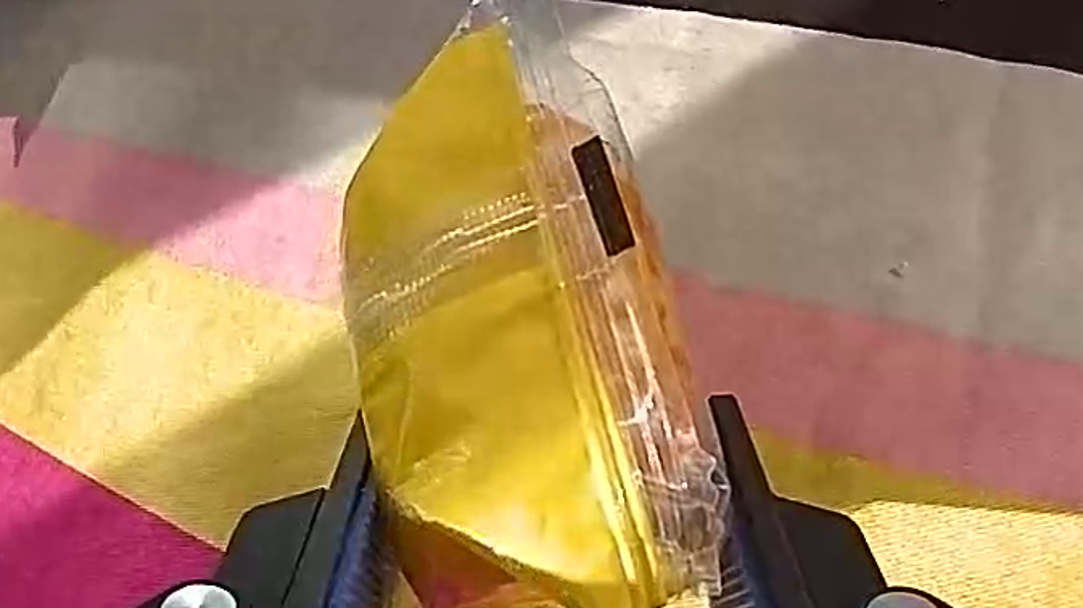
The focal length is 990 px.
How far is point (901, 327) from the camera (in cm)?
14.0
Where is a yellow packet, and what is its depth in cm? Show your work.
Position in the image: (507, 304)
Endpoints: (351, 344), (662, 267)
Size in pixels = sqrt((662 - 351)^2 + (344 - 267)^2) = 320 px
Actual size: about 3.5 cm
Depth = focal length * actual size / size in pixels = 990 * 3.5 / 320 = 10.8 cm
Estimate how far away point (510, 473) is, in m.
0.093
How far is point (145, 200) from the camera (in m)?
0.197
